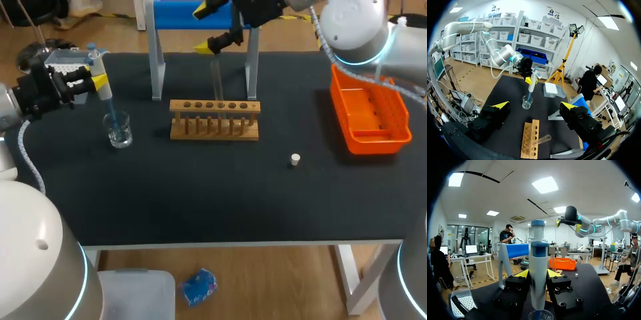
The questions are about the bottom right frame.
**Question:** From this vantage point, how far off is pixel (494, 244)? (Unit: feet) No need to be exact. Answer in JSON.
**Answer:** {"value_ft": 14}

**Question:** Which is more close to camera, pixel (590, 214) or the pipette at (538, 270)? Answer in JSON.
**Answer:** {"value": "pipette at (538, 270)"}

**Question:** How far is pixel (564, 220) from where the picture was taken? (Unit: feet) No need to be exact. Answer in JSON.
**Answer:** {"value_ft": 1}

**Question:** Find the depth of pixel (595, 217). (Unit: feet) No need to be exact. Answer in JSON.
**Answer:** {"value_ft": 10}

